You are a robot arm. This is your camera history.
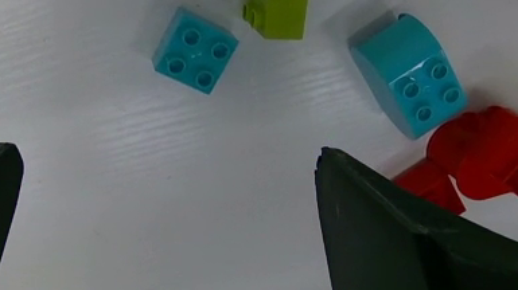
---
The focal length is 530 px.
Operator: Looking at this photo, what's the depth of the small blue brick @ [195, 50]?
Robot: 25.6 cm.
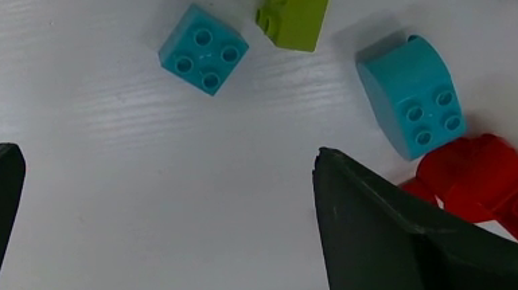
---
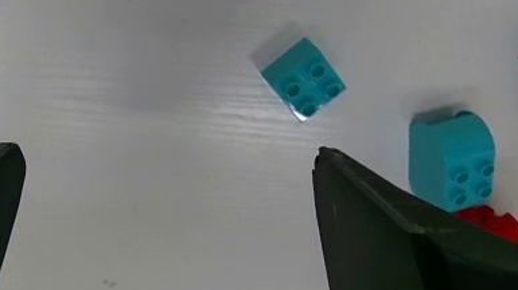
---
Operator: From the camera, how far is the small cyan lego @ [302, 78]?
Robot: 27.6 cm.
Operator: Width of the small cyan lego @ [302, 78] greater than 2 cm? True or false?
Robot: True.
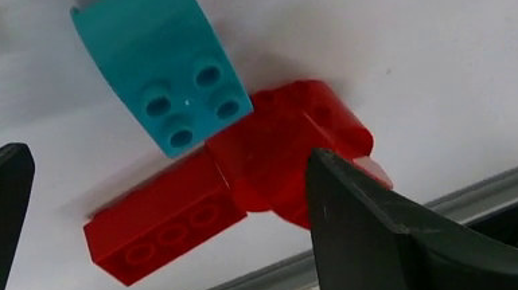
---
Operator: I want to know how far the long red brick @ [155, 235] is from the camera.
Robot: 22.3 cm.
